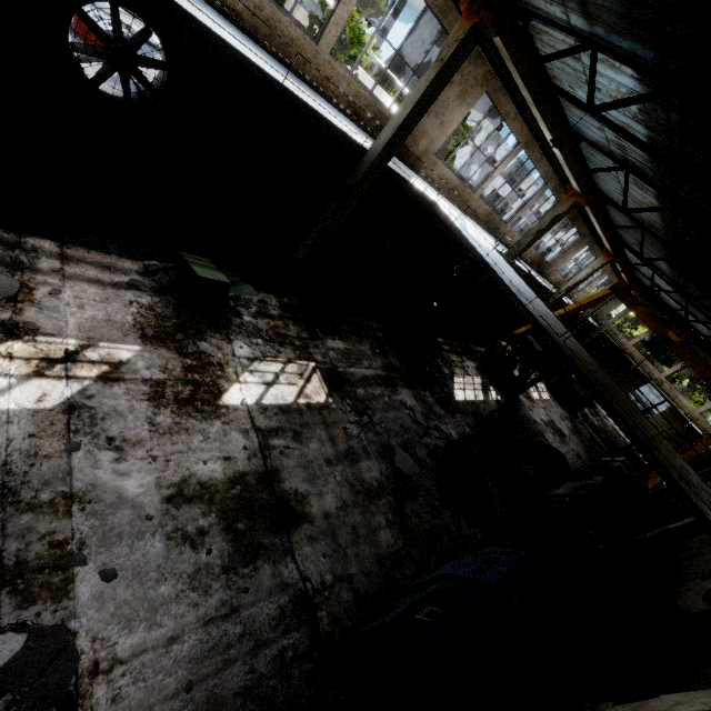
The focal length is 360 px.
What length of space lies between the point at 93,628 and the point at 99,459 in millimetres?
1919

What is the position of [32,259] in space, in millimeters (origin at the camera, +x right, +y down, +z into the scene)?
(-5429, -1617, 5980)

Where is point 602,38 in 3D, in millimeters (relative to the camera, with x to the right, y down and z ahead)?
(6318, -8106, 9086)

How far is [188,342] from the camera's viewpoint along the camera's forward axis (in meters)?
6.95

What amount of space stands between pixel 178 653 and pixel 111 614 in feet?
2.86

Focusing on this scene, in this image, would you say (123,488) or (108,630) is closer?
(108,630)

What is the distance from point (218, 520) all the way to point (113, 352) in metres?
3.21

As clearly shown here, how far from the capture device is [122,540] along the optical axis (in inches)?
173

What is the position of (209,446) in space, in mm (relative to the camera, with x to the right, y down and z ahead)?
(-2416, 1497, 5879)

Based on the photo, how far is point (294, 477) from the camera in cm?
656

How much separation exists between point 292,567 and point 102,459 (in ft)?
10.3

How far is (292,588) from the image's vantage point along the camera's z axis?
5297 mm

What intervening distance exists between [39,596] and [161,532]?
1.25m

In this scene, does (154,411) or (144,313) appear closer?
(154,411)

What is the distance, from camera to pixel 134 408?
5496 millimetres

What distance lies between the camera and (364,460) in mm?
8023

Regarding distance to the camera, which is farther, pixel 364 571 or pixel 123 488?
pixel 364 571

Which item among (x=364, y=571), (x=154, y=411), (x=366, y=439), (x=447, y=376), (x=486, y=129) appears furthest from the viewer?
(x=486, y=129)

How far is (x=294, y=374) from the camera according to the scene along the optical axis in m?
8.34

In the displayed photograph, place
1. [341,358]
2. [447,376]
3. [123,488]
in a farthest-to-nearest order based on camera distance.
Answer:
[447,376] → [341,358] → [123,488]

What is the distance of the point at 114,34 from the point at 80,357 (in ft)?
25.4

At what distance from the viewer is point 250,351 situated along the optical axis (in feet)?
25.9

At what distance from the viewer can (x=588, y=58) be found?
10.4 meters
